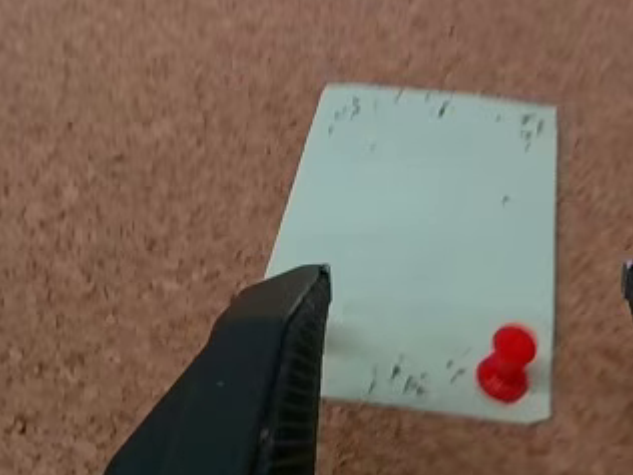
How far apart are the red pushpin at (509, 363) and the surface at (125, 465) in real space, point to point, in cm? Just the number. 7
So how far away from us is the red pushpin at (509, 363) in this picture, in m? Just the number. 0.12
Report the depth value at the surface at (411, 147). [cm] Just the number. 16
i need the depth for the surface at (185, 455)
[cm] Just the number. 7
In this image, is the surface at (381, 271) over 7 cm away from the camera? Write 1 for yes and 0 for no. 1
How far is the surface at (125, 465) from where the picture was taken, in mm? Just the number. 70
